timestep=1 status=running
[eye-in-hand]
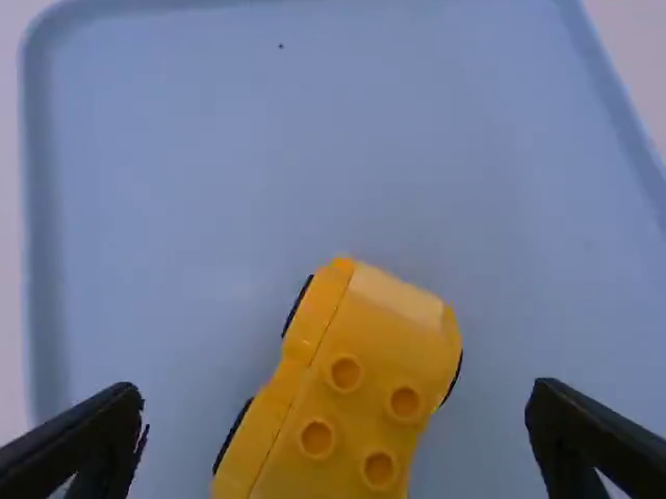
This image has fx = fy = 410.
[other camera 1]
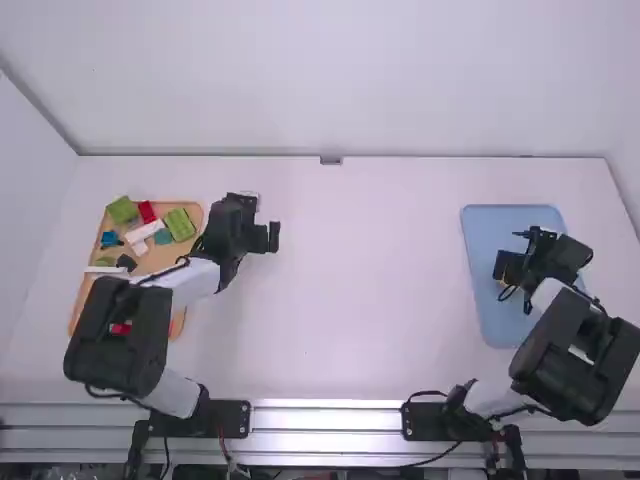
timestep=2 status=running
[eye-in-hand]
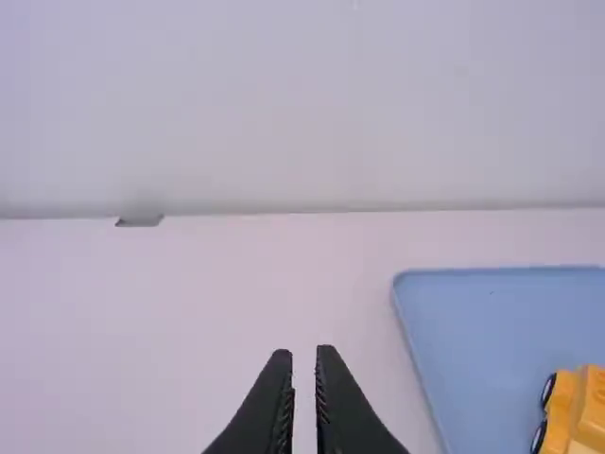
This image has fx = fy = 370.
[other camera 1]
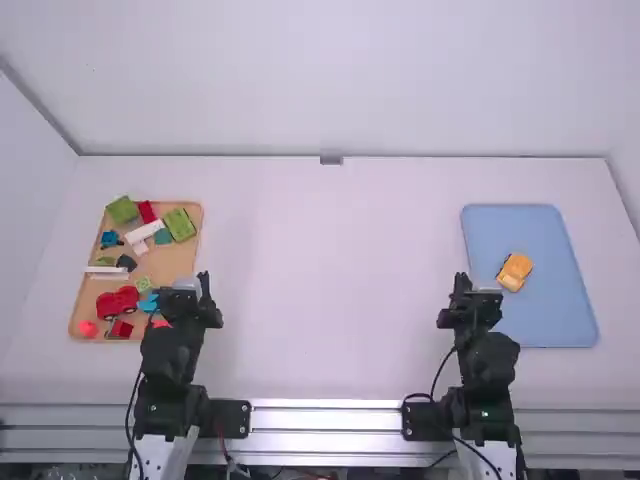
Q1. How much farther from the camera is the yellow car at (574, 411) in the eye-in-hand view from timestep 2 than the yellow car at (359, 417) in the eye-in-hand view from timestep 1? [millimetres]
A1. 141 mm.

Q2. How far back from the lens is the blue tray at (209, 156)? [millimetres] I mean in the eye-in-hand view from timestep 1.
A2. Roughly 184 mm.

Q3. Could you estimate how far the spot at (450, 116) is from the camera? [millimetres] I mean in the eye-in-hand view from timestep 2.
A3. Roughly 529 mm.

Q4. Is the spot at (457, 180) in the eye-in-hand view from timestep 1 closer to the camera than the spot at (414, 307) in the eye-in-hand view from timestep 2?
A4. Yes.

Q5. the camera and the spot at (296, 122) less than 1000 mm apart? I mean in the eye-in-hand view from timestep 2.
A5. Yes.

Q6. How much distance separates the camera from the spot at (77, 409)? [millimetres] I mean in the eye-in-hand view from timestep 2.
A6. Roughly 298 mm.

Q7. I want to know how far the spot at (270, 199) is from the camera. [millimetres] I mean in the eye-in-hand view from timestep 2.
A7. Roughly 594 mm.

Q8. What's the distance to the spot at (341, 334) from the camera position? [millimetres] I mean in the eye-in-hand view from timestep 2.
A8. Roughly 366 mm.

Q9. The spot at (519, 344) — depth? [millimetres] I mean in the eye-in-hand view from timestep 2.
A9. Roughly 345 mm.

